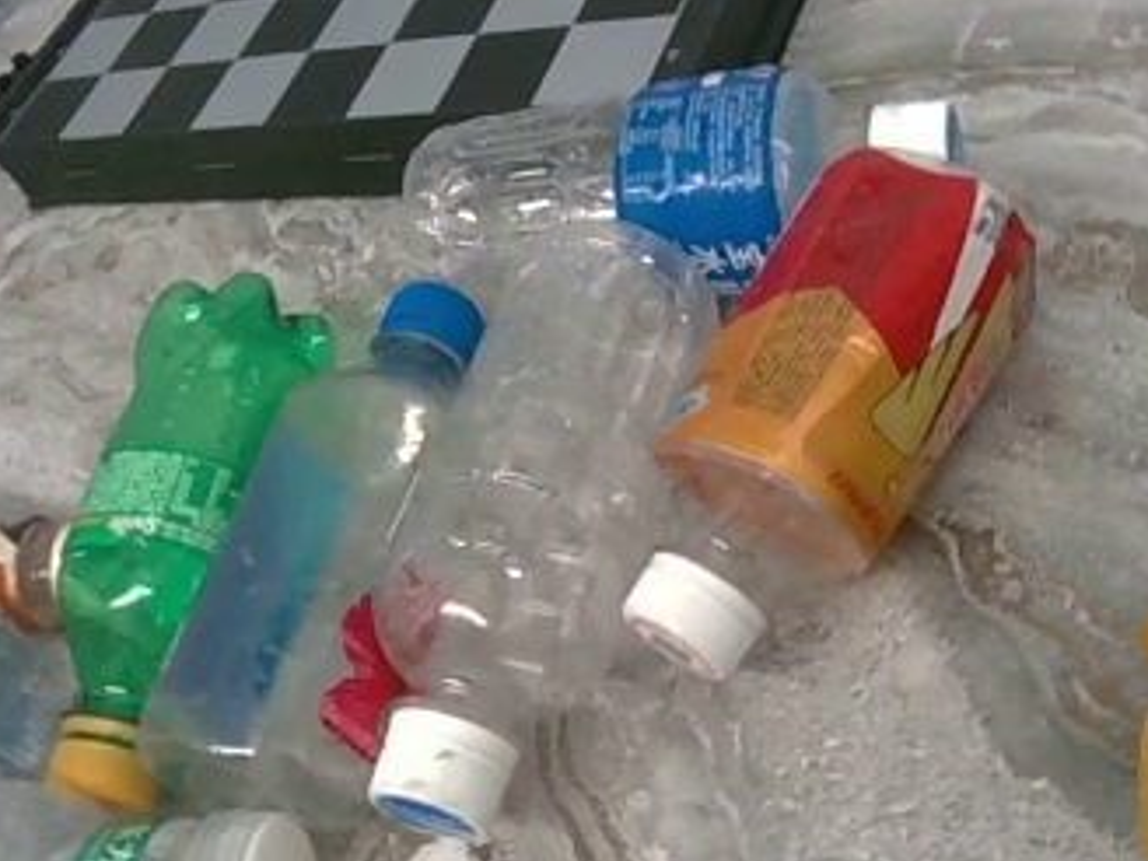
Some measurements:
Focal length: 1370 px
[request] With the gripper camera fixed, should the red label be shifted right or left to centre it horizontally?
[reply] left
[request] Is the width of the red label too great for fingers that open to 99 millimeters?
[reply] no
